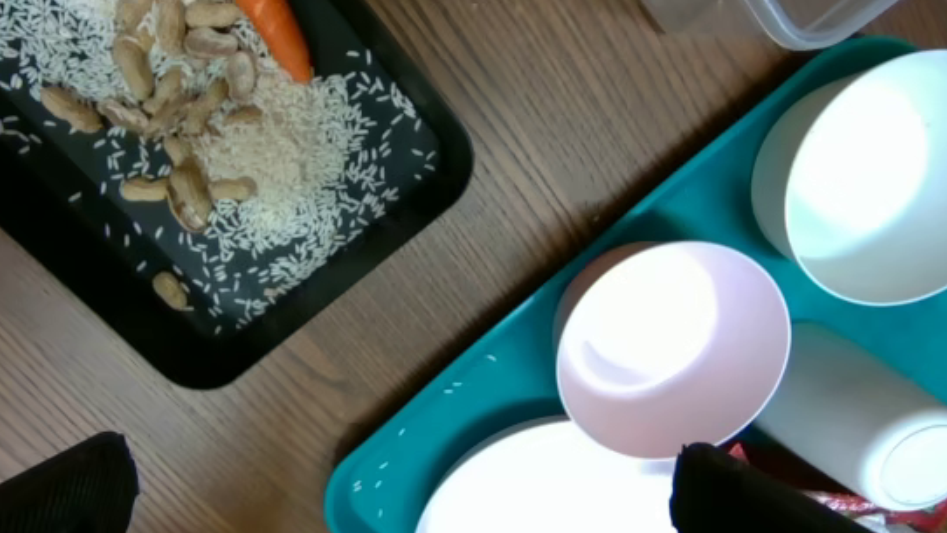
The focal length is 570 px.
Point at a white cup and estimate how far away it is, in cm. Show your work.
Pixel: (848, 413)
Edges: (832, 475), (897, 374)
Size in the image = √((897 − 832)² + (475 − 374)²) = 120 px
True size ≈ 6.0 cm
Depth = focal length × true size / size in the image = 570 × 6.0 / 120 = 28.5 cm
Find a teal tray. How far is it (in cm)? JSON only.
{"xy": [491, 392], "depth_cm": 33.6}
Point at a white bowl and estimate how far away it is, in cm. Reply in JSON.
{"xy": [860, 159], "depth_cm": 30.1}
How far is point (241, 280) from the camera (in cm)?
30.5
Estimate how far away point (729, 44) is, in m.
0.29
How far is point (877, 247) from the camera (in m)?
0.31
